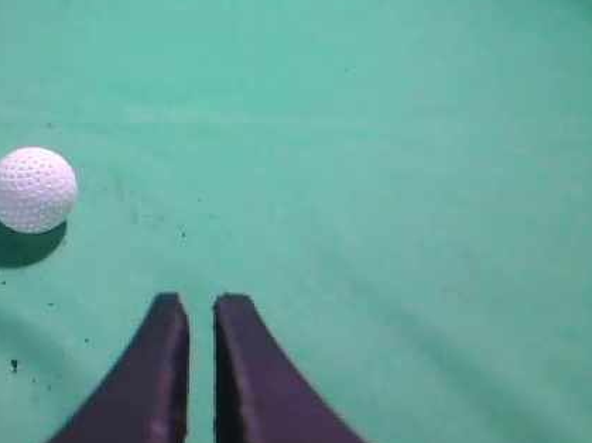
To reach the ball at (31, 189), the hand has to go left.
The camera is separated from the ball at (31, 189) by 0.305 metres.
